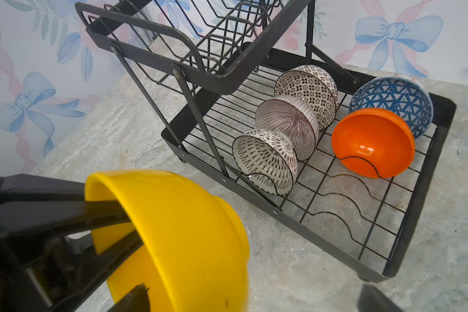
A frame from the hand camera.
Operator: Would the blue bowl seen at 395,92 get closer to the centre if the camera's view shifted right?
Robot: yes
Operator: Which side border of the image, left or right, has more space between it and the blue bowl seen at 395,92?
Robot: left
